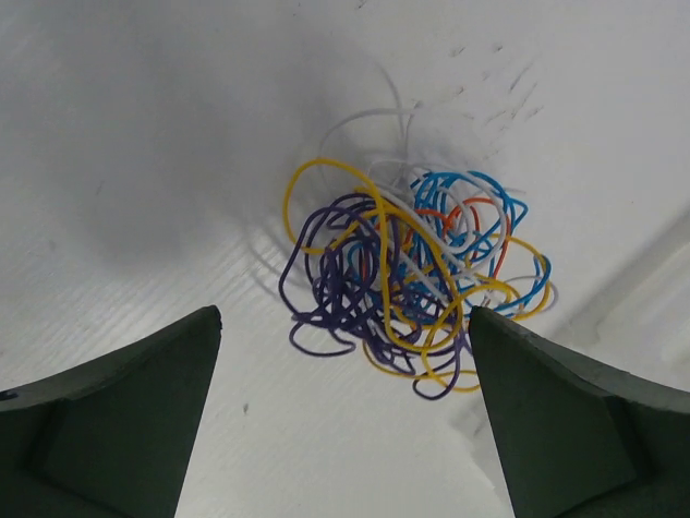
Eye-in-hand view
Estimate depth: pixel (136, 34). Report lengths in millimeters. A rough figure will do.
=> That's 139 mm.
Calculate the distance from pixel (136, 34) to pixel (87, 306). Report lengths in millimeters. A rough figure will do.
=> Around 100 mm.
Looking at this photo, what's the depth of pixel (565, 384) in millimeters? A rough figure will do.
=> The camera is 81 mm from pixel (565, 384).
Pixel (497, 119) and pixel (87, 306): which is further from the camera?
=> Pixel (497, 119) is farther.
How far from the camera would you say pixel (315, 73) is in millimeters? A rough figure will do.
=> Depth: 165 mm.
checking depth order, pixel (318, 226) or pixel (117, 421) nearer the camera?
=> That would be pixel (117, 421).
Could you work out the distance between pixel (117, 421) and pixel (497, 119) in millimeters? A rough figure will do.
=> Around 196 mm, point to point.
